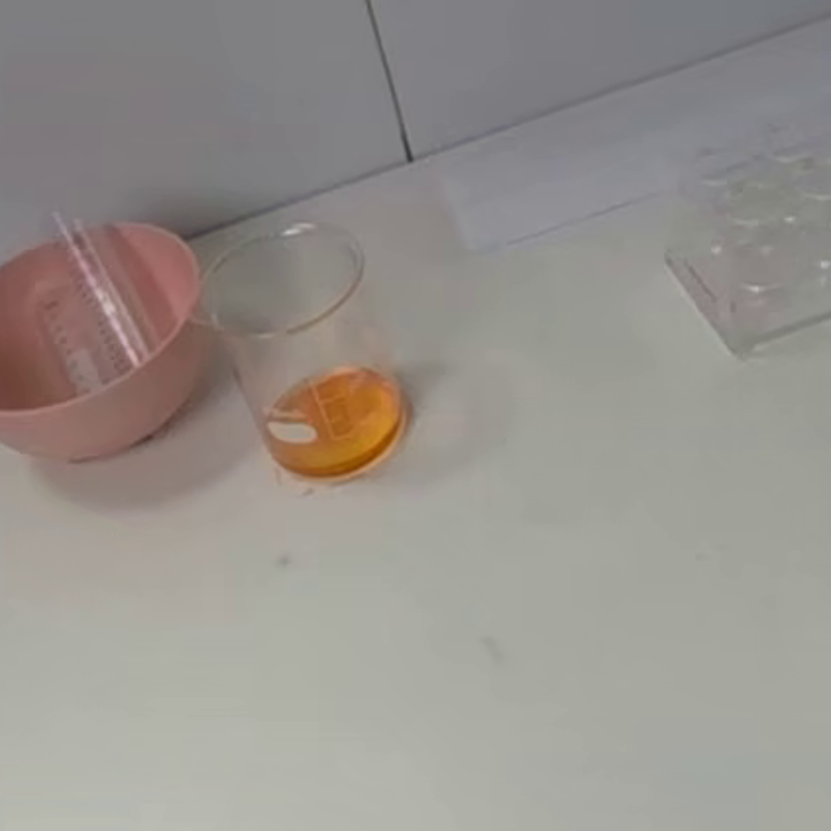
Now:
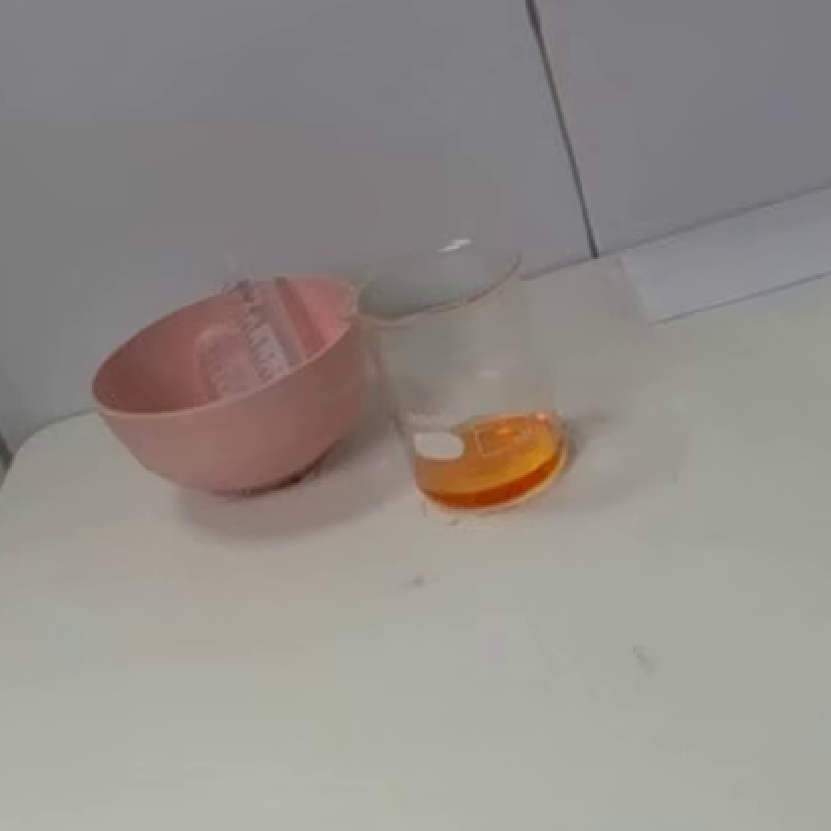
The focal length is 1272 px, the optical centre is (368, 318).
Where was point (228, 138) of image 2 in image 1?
[38, 66]
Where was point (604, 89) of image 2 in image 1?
[419, 2]
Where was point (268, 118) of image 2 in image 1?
[78, 45]
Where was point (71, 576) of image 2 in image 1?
out of view
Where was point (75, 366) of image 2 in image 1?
out of view
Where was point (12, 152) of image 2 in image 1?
out of view
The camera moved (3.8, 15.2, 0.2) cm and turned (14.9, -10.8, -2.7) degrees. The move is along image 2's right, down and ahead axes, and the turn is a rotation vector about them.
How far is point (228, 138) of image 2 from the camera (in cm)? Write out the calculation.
Match in image 1: (38, 66)
Lens distortion: small
With the camera's turn undone = (38, 66) rotated by (-14.9, 10.8, 2.7) degrees = (293, 394)
Disparity in y = 394 - 138 = 256 px
Pixels from centre = 394 - 318 = 76 px
Depth = (focal length * move down - pixels from centre * move ahead) / disparity = (1272 * 15.2 - 76 * 0.2) / 256 = (19334.4 - 15.2) / 256 = 19319.2 / 256 = 75.5 cm
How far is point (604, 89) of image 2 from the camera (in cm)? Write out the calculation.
Match in image 1: (419, 2)
Lens distortion: small
With the camera's turn undone = (419, 2) rotated by (-14.9, 10.8, 2.7) degrees = (667, 345)
Disparity in y = 345 - 89 = 256 px
Pixels from centre = 345 - 318 = 27 px
Depth = (focal length * move down - pixels from centre * move ahead) / disparity = (1272 * 15.2 - 27 * 0.2) / 256 = (19334.4 - 5.4) / 256 = 19329 / 256 = 75.5 cm
